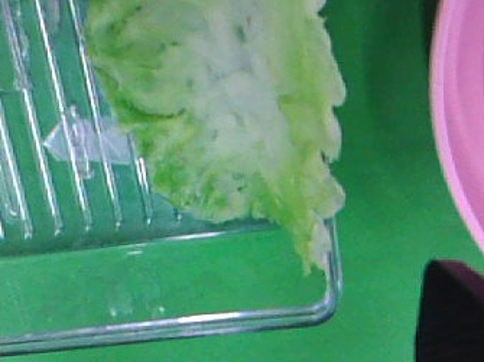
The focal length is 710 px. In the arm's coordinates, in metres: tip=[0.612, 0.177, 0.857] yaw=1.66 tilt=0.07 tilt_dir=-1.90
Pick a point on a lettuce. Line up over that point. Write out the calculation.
Lettuce: at (210, 43)
Spot straight below the gripper: (220, 112)
Error right in the image: about -0.003 m
Error up in the image: about 0.022 m
Image right, in the arm's axes = (cos(yaw), sin(yaw)) = (cos(1.66), sin(1.66)) = (-0.089, 0.996)
Image up, in the arm's axes = (-sin(yaw), cos(yaw)) = (-0.996, -0.089)
Move = error right * image right + error up * image up = -0.003 * (-0.089, 0.996) + 0.022 * (-0.996, -0.089) = (-0.022, -0.005) m
New position = tip + move = (0.612, 0.177) + (-0.022, -0.005) = (0.590, 0.172) m
Distance to move = sqrt((-0.022)^2 + (-0.005)^2) = 0.023 m
Already lined up (within 0.02 m)? 0.023 >= 0.02, so no
